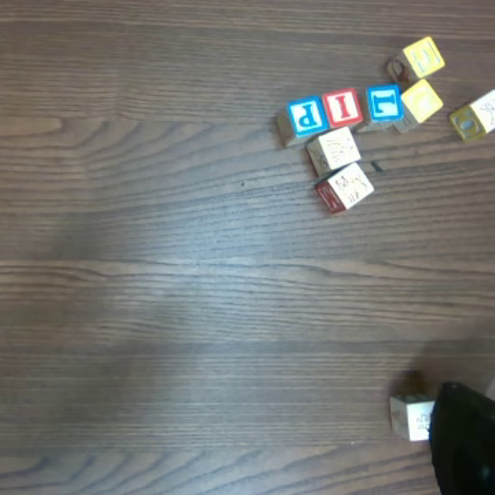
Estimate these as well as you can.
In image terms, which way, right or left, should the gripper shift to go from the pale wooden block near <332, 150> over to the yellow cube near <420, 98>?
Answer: right
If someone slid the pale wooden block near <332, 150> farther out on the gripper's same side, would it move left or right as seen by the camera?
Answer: right
